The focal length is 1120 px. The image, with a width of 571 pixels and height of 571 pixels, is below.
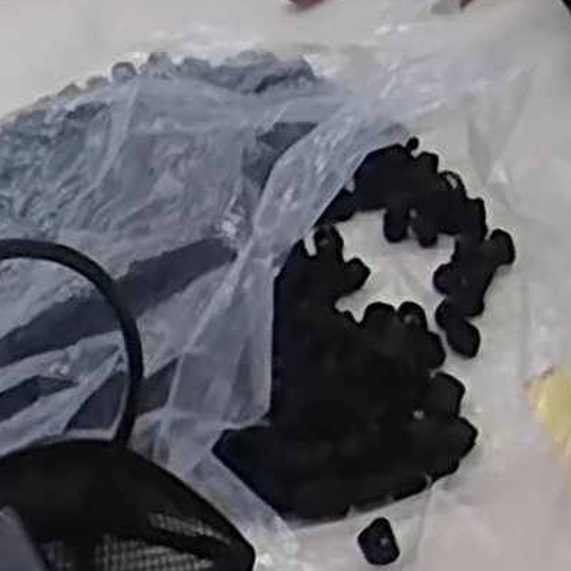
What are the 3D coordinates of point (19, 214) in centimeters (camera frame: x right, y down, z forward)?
(-12.9, -3.5, 54.5)

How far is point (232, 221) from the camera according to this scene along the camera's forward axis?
0.43 metres

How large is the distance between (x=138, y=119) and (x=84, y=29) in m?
0.24

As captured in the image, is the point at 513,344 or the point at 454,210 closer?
the point at 513,344

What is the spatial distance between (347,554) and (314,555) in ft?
0.04

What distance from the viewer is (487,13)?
725mm

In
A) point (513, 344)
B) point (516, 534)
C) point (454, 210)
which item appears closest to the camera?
point (516, 534)

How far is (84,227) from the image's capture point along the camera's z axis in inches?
19.51

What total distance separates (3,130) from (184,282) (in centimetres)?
19.2

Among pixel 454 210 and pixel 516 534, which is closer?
pixel 516 534

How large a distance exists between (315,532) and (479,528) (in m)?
0.07

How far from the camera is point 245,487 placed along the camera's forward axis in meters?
0.45

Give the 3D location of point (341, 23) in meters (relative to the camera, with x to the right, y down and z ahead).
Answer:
(0.038, -0.178, 0.748)

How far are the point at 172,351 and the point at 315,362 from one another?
107 millimetres

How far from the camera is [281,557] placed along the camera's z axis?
431 mm

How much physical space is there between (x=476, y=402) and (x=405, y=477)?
56mm

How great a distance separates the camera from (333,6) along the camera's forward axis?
0.76 meters

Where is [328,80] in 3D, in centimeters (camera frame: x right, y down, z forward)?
(2.3, -10.9, 58.6)

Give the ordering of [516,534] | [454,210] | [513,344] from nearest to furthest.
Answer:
[516,534]
[513,344]
[454,210]

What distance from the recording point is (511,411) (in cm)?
50.1

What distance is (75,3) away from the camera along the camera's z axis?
77.1cm

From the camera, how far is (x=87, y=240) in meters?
0.49
